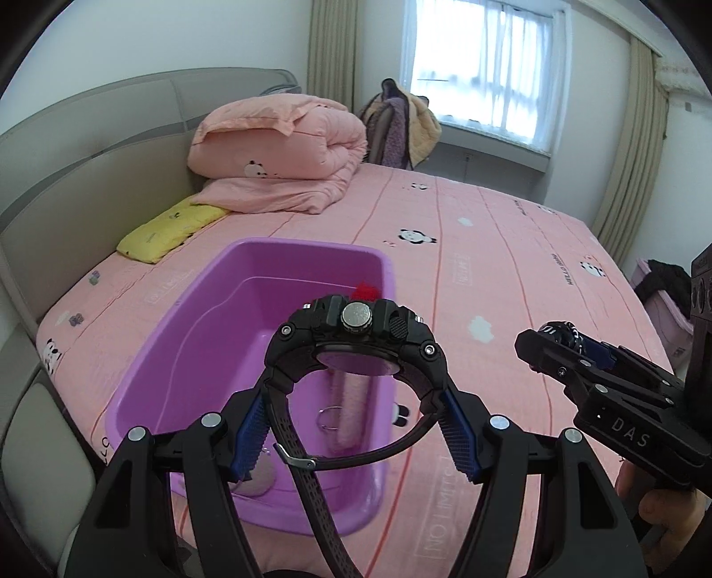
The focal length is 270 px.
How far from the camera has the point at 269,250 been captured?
0.409 m

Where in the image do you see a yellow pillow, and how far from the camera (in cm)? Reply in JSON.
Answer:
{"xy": [169, 231], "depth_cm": 72.8}

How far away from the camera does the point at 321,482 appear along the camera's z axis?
30.0 centimetres

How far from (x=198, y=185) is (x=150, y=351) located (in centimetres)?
105.3

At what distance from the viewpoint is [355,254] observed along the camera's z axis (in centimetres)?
39.8

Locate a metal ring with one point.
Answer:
[328,418]

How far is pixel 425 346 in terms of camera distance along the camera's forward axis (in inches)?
3.38

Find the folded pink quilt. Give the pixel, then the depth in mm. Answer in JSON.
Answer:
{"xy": [276, 151], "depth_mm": 810}

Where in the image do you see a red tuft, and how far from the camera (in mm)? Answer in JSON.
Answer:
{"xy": [366, 290], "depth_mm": 347}

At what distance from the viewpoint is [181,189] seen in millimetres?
897

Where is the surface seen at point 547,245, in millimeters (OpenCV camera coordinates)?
(775, -213, 901)

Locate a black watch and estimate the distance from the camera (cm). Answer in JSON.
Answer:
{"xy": [356, 338], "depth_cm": 8.6}

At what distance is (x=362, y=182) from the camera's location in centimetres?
124.1

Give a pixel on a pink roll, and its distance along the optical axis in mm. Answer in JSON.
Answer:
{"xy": [352, 409], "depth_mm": 267}

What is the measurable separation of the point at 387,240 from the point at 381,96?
4.057 ft

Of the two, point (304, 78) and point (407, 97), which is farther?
point (304, 78)

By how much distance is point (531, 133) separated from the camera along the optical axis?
1998 millimetres

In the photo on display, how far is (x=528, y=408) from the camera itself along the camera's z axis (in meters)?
0.385

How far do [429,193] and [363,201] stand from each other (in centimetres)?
37.4

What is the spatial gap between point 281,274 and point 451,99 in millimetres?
2836

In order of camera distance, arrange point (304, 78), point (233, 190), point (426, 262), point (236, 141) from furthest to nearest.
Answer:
point (304, 78) > point (233, 190) > point (236, 141) > point (426, 262)

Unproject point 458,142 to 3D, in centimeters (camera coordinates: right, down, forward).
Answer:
(93.3, -142.8, 209.6)

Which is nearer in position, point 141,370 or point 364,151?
point 141,370
